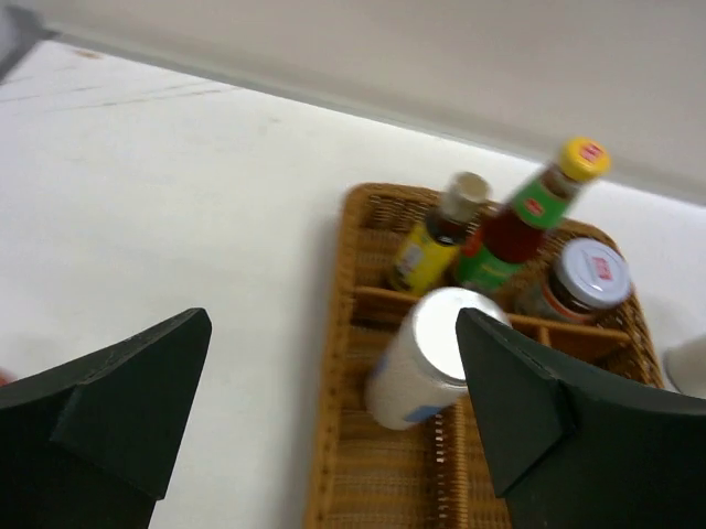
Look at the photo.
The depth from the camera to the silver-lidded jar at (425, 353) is 23.8 cm.
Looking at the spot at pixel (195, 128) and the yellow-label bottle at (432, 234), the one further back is the spot at pixel (195, 128).
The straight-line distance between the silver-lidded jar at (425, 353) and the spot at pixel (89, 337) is 28.3 cm.
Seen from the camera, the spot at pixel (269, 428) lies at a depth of 34.7 cm.
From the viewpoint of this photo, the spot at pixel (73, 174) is 43.5 cm away.
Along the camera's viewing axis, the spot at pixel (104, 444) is 8.8 cm out.
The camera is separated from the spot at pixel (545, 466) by 8.4 cm.
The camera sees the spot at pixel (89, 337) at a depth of 35.6 cm.
